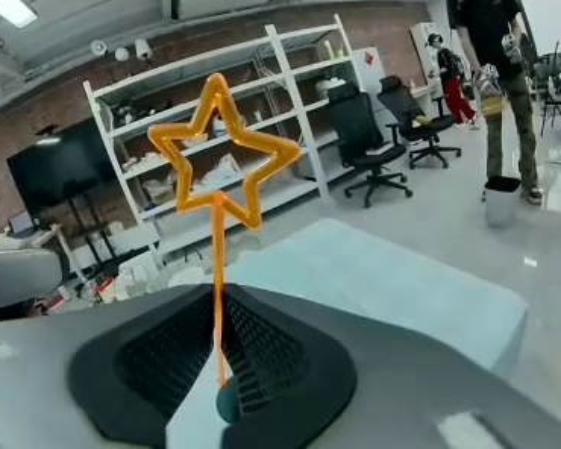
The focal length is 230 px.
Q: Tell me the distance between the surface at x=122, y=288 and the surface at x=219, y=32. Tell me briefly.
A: Approximately 10.0 feet.
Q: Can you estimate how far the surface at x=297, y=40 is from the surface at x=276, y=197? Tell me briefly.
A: Estimated: 6.3 feet.
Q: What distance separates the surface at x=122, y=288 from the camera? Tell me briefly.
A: The surface at x=122, y=288 sits about 4.9 feet away.
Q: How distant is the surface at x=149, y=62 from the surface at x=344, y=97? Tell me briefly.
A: Looks like 6.7 feet.
